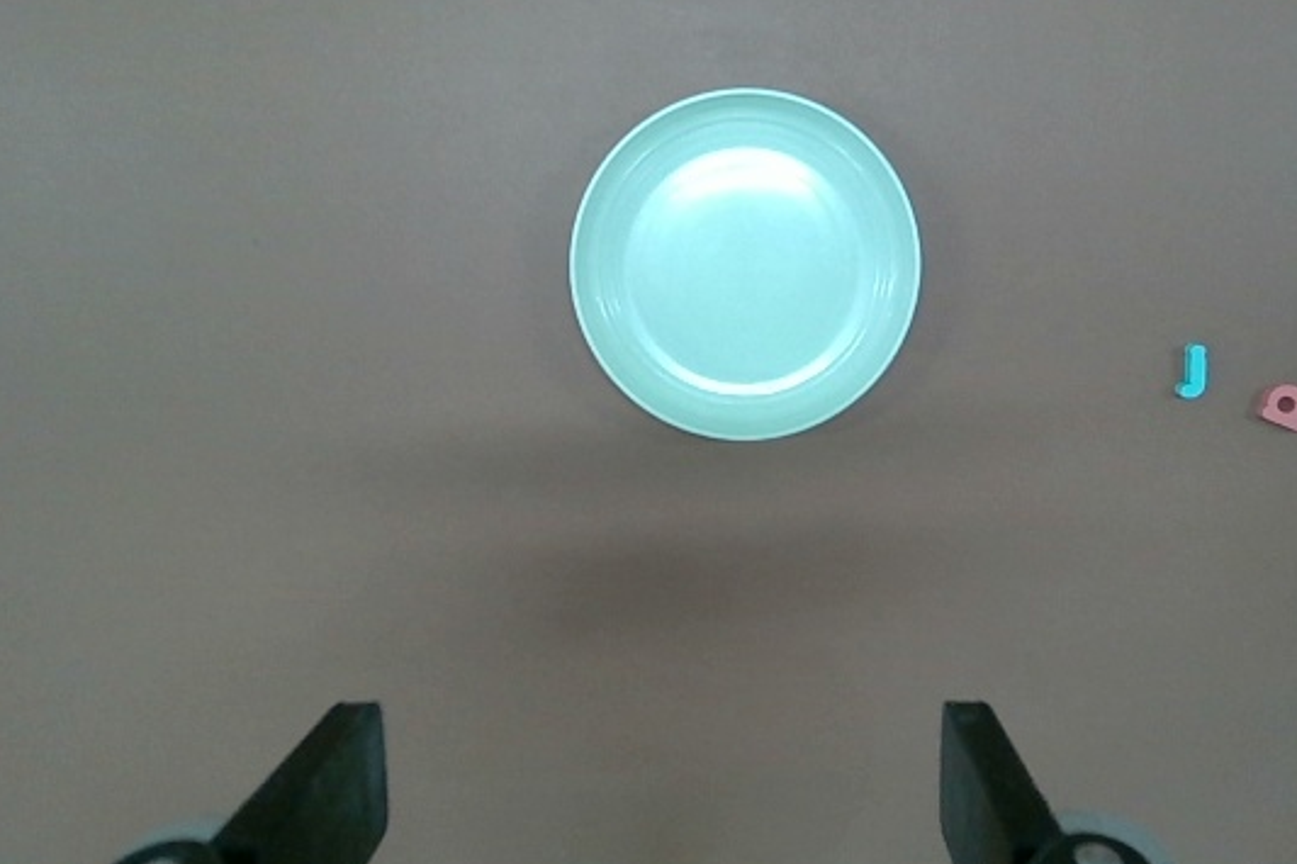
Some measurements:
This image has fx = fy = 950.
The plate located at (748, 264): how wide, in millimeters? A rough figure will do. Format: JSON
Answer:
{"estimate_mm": 197}
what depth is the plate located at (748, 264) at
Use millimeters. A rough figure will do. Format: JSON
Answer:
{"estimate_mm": 552}
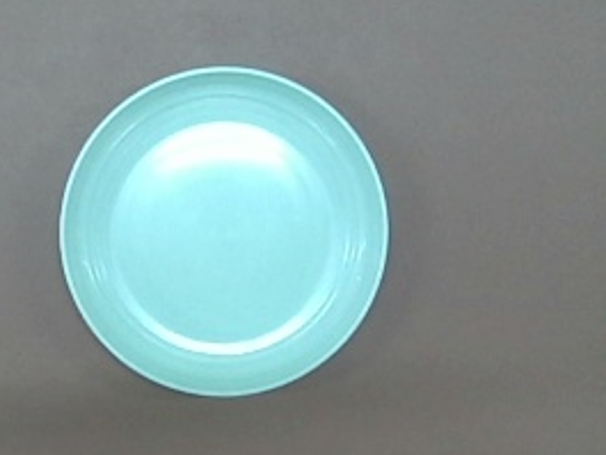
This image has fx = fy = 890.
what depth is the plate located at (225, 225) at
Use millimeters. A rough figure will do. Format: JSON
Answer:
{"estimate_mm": 553}
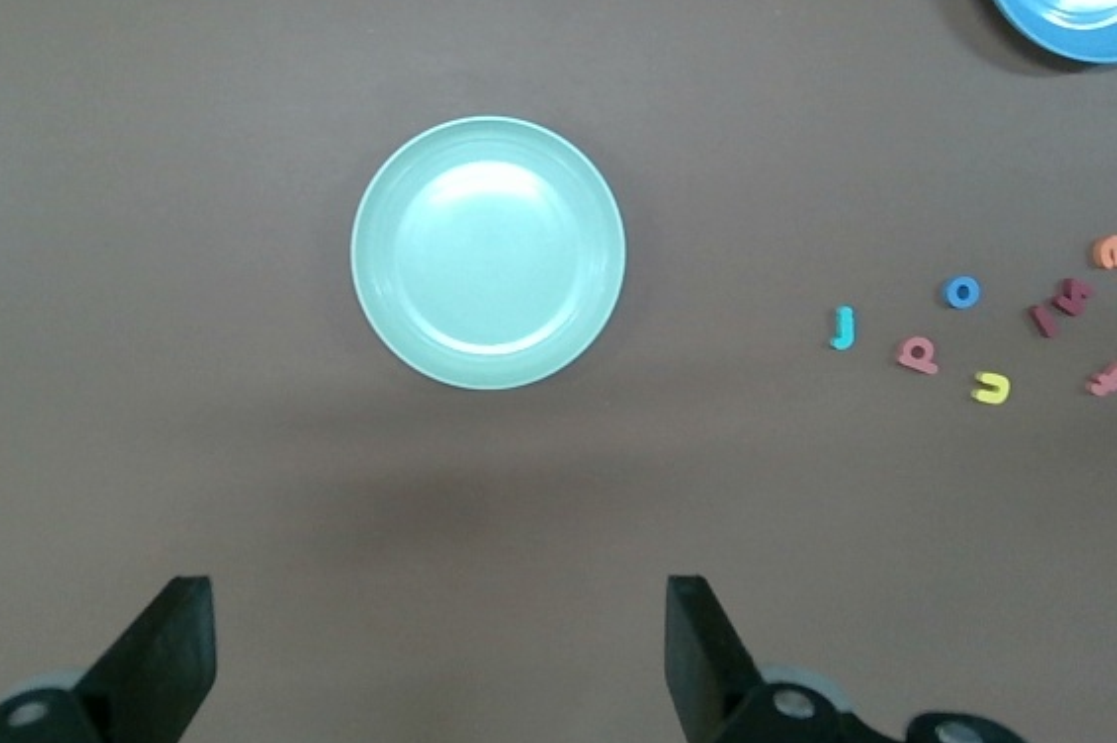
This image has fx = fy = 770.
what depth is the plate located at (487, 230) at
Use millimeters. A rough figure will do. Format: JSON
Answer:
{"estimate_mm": 572}
